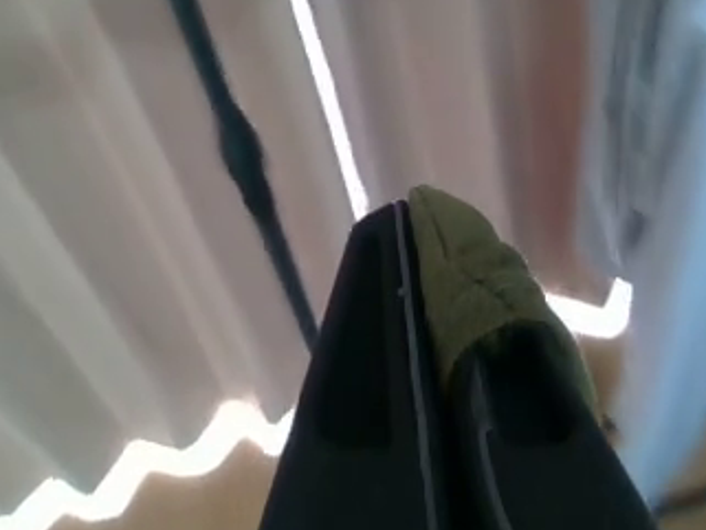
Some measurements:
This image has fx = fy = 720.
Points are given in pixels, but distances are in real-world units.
I'd like to know the distance between the point at (359, 51) and the point at (102, 3).
=> Approximately 268 mm.
Estimate how far from the lens the point at (102, 3) is.
=> Approximately 684 mm.
Depth ordering question: the point at (27, 7) in front of the point at (359, 51) relative to the camera? Return a boolean.
=> True
How long would a straight line from the point at (106, 40) to the point at (47, 53) be?
=> Approximately 60 mm.
